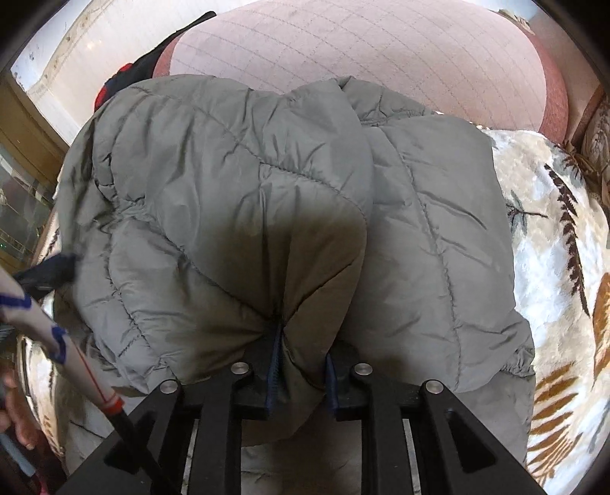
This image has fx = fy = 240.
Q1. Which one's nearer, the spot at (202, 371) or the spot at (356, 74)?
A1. The spot at (202, 371).

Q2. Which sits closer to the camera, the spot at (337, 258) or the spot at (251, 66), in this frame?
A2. The spot at (337, 258).

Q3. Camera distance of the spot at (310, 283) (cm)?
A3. 10 centimeters.

